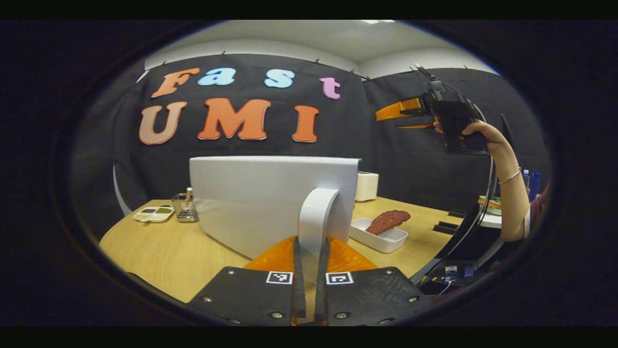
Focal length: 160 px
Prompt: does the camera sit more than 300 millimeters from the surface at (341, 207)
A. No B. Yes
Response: A. No

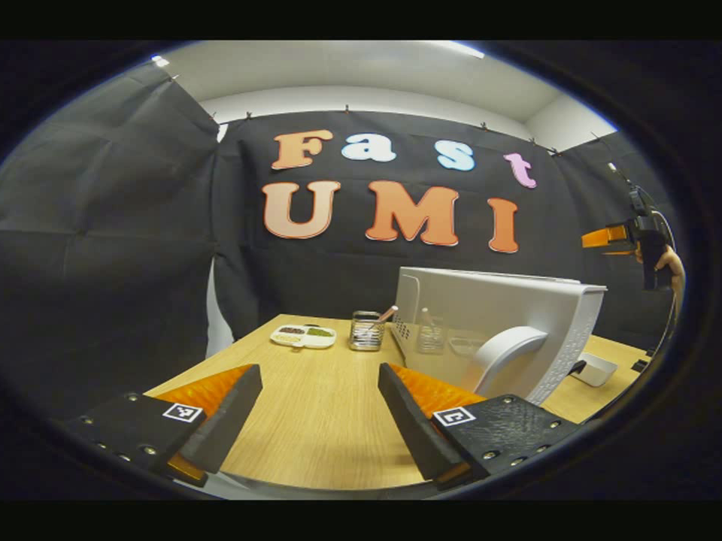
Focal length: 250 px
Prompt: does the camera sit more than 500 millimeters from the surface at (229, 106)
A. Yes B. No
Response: A. Yes

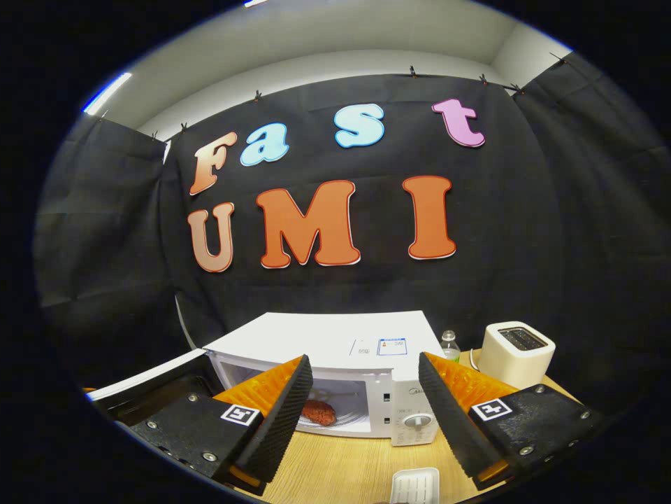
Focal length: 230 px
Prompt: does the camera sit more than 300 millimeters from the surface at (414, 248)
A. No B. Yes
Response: B. Yes

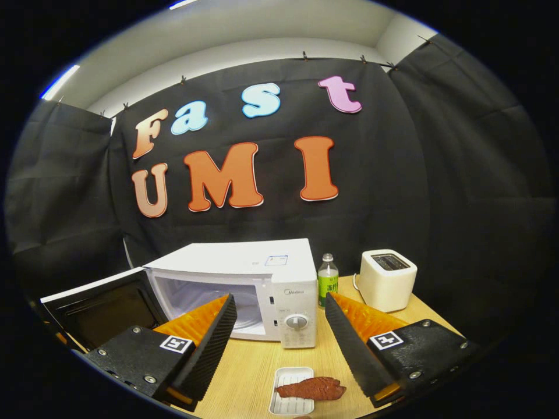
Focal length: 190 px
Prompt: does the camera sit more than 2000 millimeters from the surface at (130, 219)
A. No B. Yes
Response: A. No

